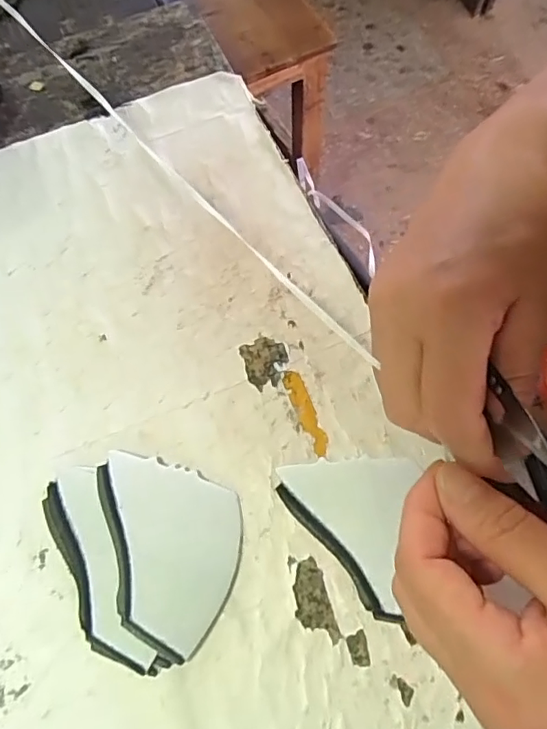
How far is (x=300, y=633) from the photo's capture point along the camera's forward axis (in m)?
0.260

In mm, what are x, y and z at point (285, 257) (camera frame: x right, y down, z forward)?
(7, -67, 329)

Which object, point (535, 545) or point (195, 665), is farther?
point (195, 665)

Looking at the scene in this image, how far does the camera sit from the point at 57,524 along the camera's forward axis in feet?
0.908

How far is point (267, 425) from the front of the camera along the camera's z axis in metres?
0.294

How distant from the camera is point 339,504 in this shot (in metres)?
0.275

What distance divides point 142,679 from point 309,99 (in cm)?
79.8

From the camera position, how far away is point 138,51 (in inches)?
15.65

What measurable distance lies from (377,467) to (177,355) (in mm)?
124

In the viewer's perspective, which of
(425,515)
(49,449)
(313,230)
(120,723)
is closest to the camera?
(425,515)

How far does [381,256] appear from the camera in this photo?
3.843 feet

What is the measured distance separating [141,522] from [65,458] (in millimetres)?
57

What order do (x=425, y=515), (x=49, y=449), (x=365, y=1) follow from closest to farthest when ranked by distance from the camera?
(x=425, y=515) → (x=49, y=449) → (x=365, y=1)

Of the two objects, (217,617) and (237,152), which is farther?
(237,152)

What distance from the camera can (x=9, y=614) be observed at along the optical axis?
0.866ft

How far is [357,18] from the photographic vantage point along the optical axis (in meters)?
1.460

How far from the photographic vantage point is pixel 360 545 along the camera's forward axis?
0.269 meters

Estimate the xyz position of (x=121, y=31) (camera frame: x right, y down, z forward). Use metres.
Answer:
(-0.120, -0.262, 0.407)

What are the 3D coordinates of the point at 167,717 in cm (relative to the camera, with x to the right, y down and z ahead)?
(-4.7, 15.2, 24.9)

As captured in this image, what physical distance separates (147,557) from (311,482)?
0.282ft

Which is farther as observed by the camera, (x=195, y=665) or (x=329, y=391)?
(x=329, y=391)

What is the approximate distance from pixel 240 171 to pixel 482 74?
4.315 ft

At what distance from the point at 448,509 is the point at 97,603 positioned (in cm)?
16.4
